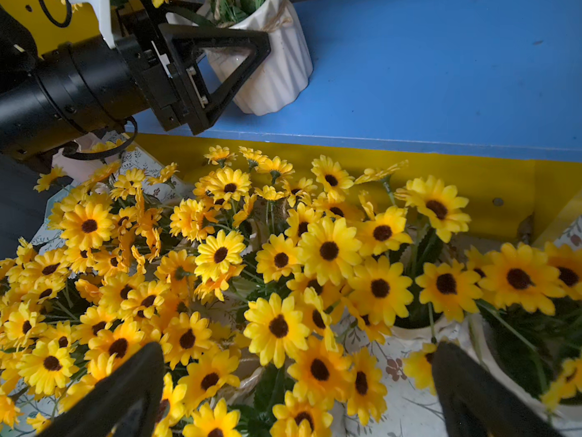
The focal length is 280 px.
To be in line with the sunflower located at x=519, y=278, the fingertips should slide 12 cm right.
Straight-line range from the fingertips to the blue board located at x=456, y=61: 24 cm.
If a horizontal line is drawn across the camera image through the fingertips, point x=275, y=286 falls above it.
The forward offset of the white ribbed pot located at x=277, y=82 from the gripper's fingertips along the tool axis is 21 cm.
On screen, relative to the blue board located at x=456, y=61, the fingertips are lower.
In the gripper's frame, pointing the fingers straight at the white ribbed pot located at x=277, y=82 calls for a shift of 3 cm left and 6 cm up.
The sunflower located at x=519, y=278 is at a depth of 16 cm.
